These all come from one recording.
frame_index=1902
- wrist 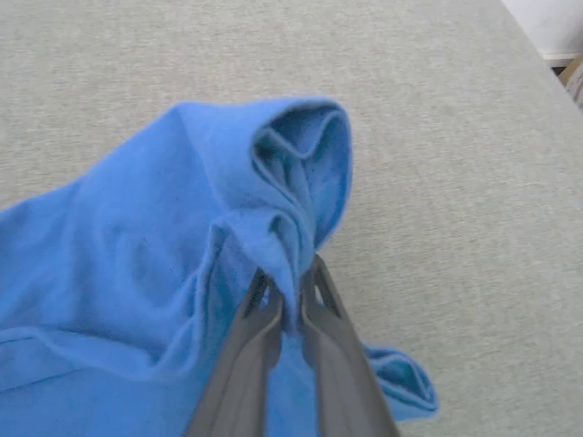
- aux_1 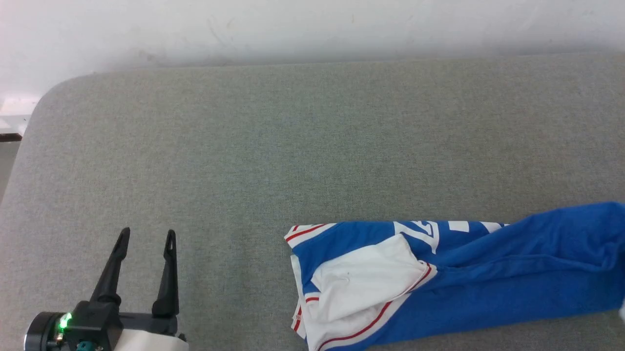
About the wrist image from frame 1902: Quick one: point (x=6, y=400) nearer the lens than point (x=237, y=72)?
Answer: Yes.
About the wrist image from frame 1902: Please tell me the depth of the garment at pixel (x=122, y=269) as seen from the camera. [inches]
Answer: 5.5 in.
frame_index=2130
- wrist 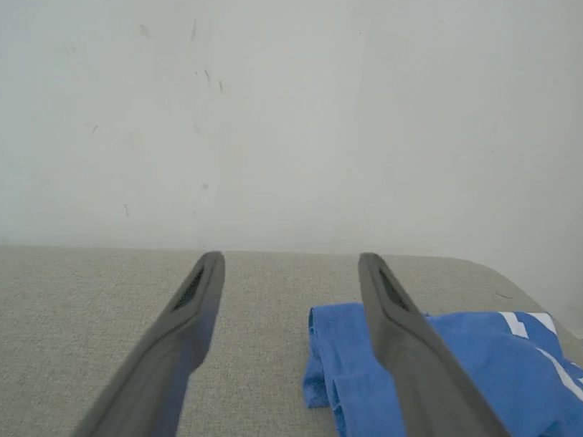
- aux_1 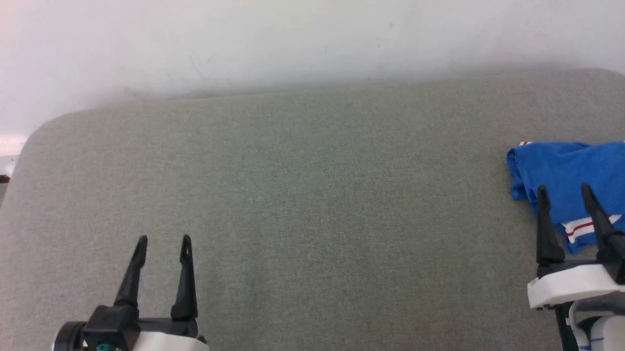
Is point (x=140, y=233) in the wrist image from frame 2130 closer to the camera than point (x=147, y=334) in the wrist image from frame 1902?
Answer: No.
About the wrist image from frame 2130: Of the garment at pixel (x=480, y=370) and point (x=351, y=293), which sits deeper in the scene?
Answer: Point (x=351, y=293).
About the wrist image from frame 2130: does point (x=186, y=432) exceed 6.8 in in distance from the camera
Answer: Yes.
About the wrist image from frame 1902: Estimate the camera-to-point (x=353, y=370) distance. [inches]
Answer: 2.6 in.
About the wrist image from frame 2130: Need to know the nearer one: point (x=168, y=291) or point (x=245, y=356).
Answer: Point (x=245, y=356).
